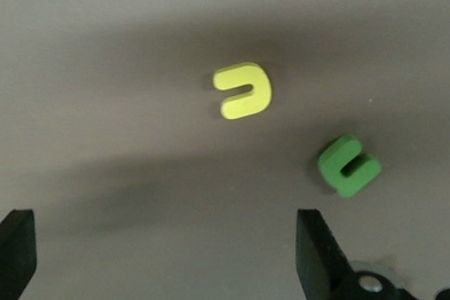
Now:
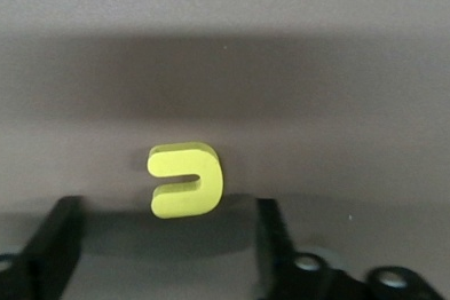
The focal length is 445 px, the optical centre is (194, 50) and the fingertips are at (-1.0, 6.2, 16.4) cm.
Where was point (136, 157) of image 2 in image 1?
[205, 80]
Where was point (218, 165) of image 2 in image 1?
[264, 75]
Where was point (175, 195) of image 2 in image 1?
[237, 102]
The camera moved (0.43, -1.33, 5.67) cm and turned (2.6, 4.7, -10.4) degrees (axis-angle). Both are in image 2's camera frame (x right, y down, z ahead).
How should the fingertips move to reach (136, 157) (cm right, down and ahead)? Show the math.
Match in image 1: (205, 80)
Lens distortion: small
Corrected for the turn = (205, 80) rotated by (-2.6, -4.7, 10.4) degrees = (161, 99)
Parallax in y = 99 − 157 = -58 px
Pixels from centre = 99 − 50 = 49 px
Depth = (focal length × move down − pixels from centre × move ahead) ÷ parallax = (445 × (-1.33) − 49 × 5.67) ÷ (-58) = (-591.85 − 277.83) ÷ (-58) = -869.68 ÷ (-58) = 15.0 cm
Right of the camera = (x − centre x) × depth ÷ focal length = (136 − 194) × 15.0 ÷ 445 = -2.0 cm
Down from the camera = (y − centre y) × depth ÷ focal length = (157 − 50) × 15.0 ÷ 445 = 3.6 cm
From the fingertips = (right, down, depth) − fingertips = (-2.0, 3.6, 15.0) − (-1.0, 6.2, 16.4) = (-1.0, -2.6, -1.4) cm
Between the fingers? no
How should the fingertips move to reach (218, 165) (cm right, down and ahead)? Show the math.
Match in image 1: (264, 75)
Lens distortion: small
Corrected for the turn = (264, 75) rotated by (-2.6, -4.7, 10.4) degrees = (220, 104)
Parallax in y = 104 − 165 = -61 px
Pixels from centre = 104 − 50 = 54 px
Depth = (focal length × move down − pixels from centre × move ahead) ÷ parallax = (445 × (-1.33) − 54 × 5.67) ÷ (-61) = (-591.85 − 306.18) ÷ (-61) = -898.03 ÷ (-61) = 14.7 cm
Right of the camera = (x − centre x) × depth ÷ focal length = (218 − 194) × 14.7 ÷ 445 = 0.8 cm
Down from the camera = (y − centre y) × depth ÷ focal length = (165 − 50) × 14.7 ÷ 445 = 3.8 cm
From the fingertips = (right, down, depth) − fingertips = (0.8, 3.8, 14.7) − (-1.0, 6.2, 16.4) = (1.8, -2.4, -1.7) cm
Between the fingers? no
